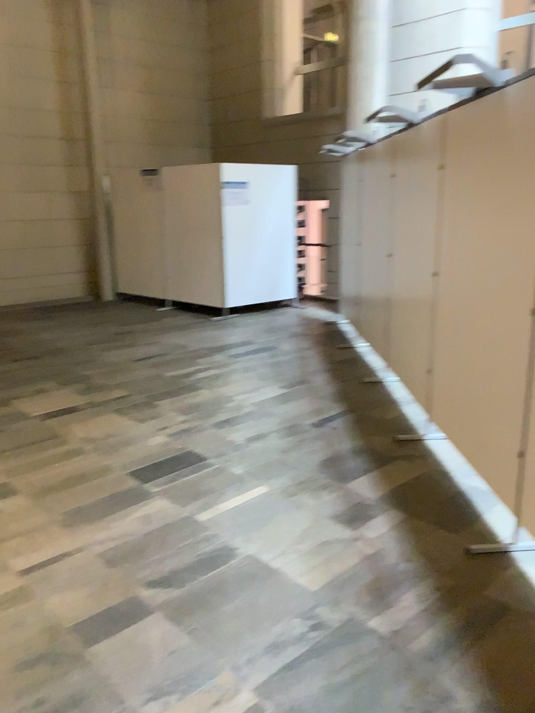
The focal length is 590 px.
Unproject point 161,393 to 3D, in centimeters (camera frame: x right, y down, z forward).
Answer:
(-85, 30, 469)

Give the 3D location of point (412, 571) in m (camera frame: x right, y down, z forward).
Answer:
(0.59, 0.89, 2.44)

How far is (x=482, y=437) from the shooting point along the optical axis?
112 inches

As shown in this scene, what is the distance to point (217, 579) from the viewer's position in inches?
94.7

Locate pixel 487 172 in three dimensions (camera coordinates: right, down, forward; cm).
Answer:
(98, -81, 264)

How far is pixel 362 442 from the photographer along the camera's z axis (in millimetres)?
3748

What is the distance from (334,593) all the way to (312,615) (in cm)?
16

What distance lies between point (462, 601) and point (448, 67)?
206 centimetres

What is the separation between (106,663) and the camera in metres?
1.98

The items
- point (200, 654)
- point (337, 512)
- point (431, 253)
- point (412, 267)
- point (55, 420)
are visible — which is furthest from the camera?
point (55, 420)

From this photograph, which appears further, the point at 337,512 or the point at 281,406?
the point at 281,406

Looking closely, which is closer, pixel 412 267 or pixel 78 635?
pixel 78 635

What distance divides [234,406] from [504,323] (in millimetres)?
2320

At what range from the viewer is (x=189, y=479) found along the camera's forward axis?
10.8 feet

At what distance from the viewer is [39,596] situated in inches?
91.2

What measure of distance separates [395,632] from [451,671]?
23 cm

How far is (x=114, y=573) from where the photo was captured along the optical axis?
8.02 feet

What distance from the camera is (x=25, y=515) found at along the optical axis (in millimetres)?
2908

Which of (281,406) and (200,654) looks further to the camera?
(281,406)

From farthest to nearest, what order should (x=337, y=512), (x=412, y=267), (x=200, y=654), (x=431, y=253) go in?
1. (x=412, y=267)
2. (x=431, y=253)
3. (x=337, y=512)
4. (x=200, y=654)

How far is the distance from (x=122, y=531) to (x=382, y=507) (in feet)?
4.13

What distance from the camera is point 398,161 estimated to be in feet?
13.7

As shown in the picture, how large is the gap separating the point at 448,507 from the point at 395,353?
1.75 meters
